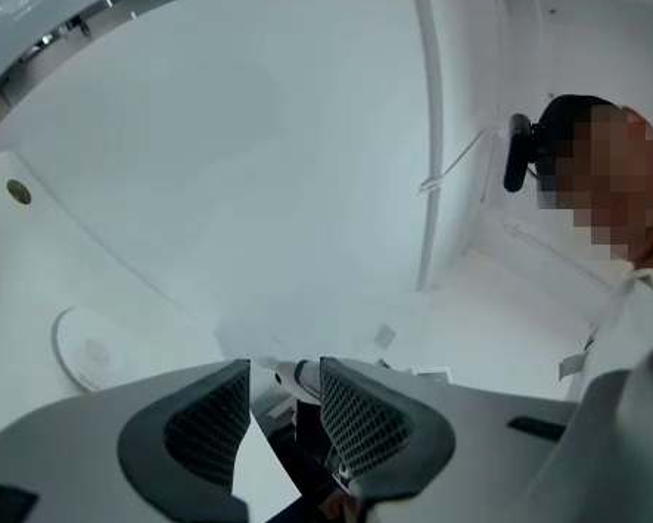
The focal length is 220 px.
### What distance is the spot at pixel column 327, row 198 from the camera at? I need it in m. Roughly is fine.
Roughly 0.81 m from the viewpoint.

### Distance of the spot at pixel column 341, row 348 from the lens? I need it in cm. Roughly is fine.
The depth is 170 cm.

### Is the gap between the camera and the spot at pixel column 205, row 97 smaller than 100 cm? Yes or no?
Yes

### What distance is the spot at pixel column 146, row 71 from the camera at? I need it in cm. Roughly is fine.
About 28 cm.

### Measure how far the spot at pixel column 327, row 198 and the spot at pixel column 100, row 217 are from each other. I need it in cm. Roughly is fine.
Roughly 71 cm.

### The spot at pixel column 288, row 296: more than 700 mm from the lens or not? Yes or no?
Yes

